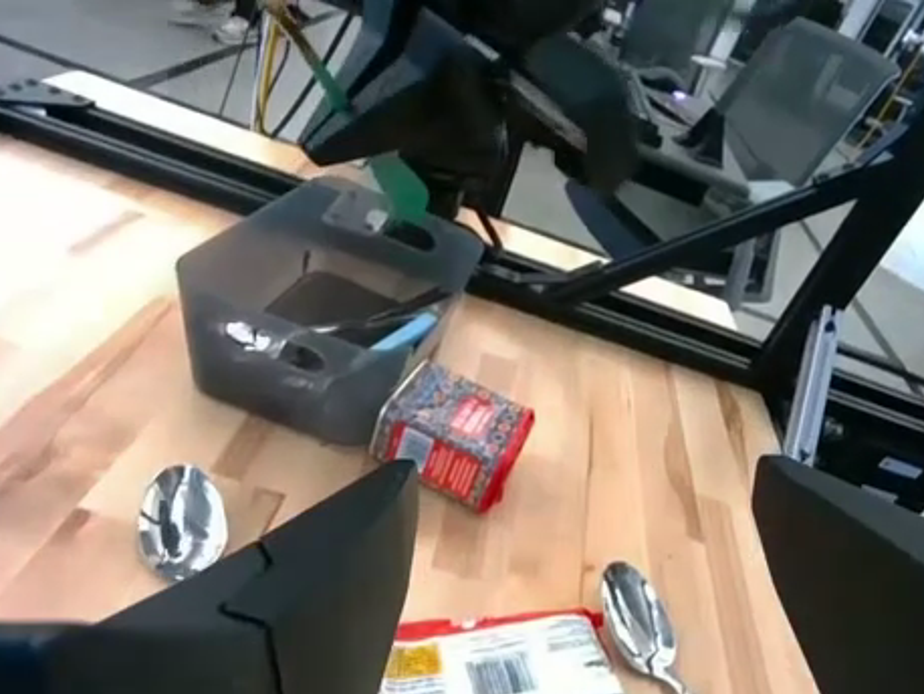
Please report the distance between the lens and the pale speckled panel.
15.0 inches.
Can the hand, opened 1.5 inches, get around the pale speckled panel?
No.
